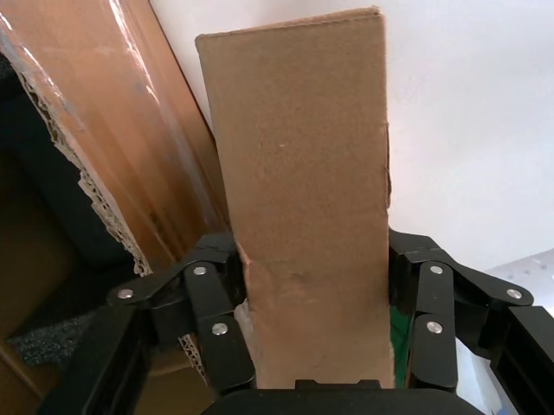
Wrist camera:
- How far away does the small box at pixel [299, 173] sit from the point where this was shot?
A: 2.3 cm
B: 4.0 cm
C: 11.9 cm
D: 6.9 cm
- C
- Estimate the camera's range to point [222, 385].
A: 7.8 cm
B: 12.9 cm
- A
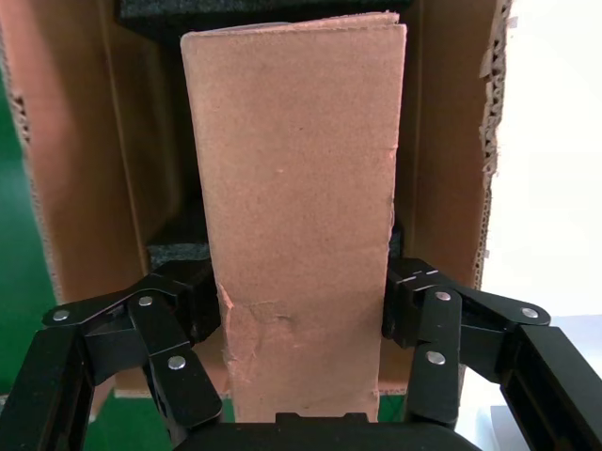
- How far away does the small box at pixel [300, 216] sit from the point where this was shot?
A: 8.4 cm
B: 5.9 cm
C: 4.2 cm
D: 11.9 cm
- D
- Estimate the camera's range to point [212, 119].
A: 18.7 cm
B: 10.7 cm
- B
